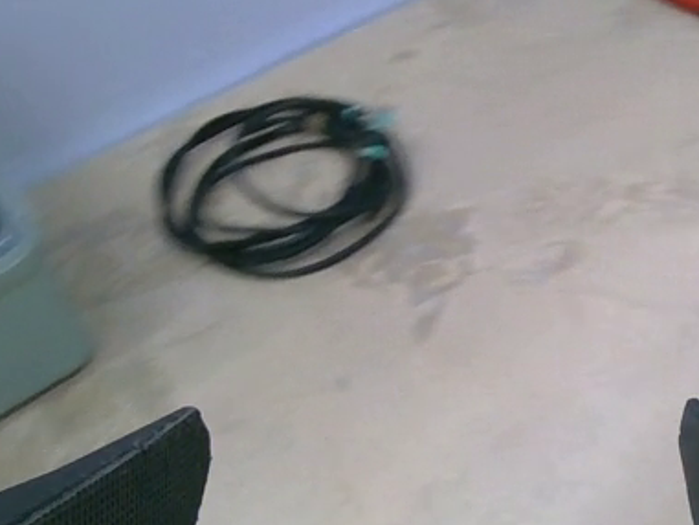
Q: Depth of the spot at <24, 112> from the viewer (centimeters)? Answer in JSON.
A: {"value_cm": 68.7}
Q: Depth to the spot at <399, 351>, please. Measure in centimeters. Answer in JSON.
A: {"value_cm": 48.7}
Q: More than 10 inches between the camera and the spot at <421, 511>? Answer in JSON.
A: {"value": true}
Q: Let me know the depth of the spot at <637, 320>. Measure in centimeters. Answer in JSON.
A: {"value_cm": 46.0}
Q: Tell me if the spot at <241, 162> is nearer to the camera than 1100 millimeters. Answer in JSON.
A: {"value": true}
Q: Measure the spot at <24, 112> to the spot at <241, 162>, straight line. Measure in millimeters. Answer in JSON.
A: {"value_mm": 182}
